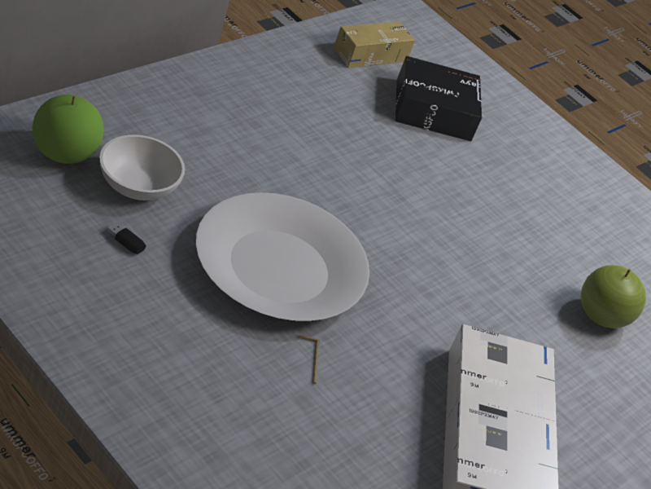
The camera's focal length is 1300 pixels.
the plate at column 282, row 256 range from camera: 4.2 ft
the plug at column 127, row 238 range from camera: 4.1 ft
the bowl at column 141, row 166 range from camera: 4.4 ft
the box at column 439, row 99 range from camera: 4.9 ft
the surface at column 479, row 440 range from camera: 3.7 ft
